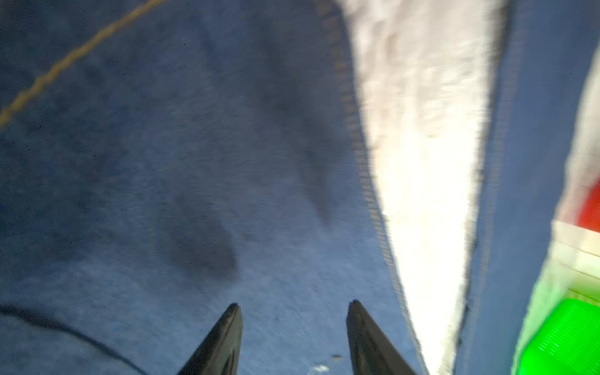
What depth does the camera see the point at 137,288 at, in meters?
0.090 m
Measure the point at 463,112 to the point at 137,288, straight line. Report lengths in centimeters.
21.5 cm
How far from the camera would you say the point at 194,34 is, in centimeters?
7.4 cm
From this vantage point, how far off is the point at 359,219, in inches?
5.3 in
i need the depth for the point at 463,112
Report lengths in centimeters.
14.7 cm
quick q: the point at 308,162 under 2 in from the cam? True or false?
false
